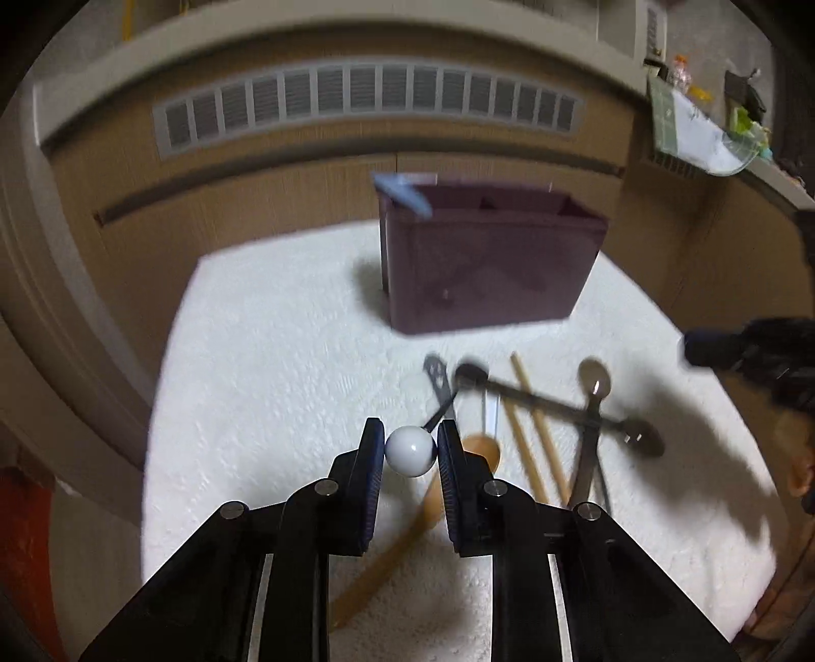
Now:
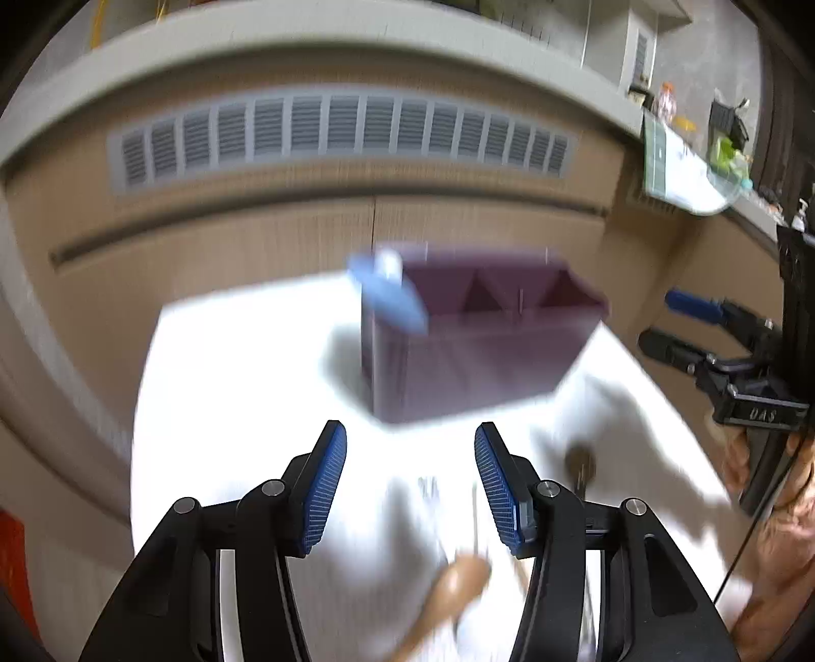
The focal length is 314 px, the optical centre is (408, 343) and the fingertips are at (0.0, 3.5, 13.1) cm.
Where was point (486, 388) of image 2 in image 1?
[499, 309]
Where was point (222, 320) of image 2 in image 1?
[256, 263]
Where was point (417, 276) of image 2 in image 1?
[427, 192]
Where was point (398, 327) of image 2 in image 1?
[407, 215]
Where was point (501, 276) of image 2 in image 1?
[506, 201]
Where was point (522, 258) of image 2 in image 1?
[527, 187]
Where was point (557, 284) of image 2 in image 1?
[562, 212]
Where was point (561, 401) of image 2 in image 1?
[575, 324]
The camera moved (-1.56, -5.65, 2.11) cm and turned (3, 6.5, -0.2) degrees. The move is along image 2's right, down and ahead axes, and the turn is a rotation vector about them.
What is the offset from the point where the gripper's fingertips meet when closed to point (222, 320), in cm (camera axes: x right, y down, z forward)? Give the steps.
Match in image 1: (256, 263)
Lens distortion: too large to triangulate
Depth ≈ 29.5 cm
Right of the camera ≈ -20.0 cm
Down from the camera ≈ -2.5 cm
From the fingertips = (right, down, depth) - fingertips = (-20.0, -2.5, 29.5) - (0.0, 3.5, 13.1) = (-20.0, -6.0, 16.4) cm
Would the fingertips close on that exact spot? no
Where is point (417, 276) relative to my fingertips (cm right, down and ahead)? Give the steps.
Match in image 1: (427, 192)
Lens distortion: too large to triangulate
Depth ≈ 22.6 cm
Right of the camera = (x - centre x) × depth / focal length = (417 - 408) × 22.6 / 314 = 0.6 cm
Down from the camera = (y - centre y) × depth / focal length = (276 - 343) × 22.6 / 314 = -4.8 cm
From the fingertips = (right, down, depth) - fingertips = (0.6, -4.8, 22.6) - (0.0, 3.5, 13.1) = (0.6, -8.3, 9.5) cm
Would the fingertips close on that exact spot? no
